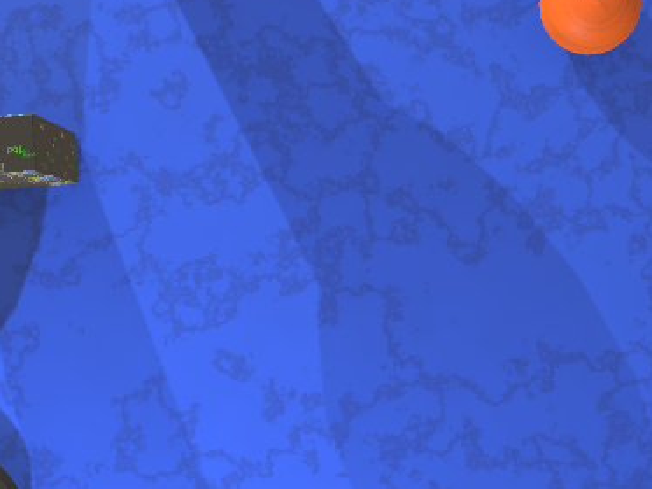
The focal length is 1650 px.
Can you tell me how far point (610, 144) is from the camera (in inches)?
47.07

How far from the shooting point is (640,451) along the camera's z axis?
1.194 metres

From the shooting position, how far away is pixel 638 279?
3.921 ft

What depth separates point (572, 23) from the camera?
1139mm

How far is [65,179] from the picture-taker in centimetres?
113.8
